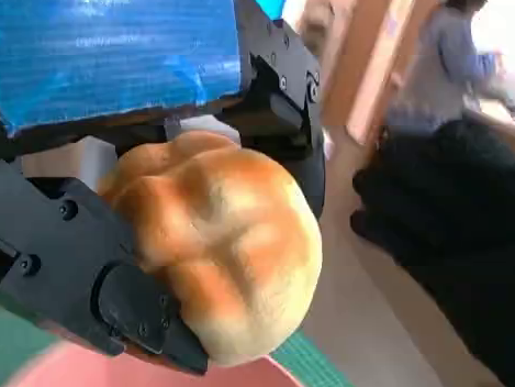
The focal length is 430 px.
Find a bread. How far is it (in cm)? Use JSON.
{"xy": [224, 223], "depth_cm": 10.7}
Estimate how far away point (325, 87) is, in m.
4.404
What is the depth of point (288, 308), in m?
0.110
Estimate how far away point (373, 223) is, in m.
0.257
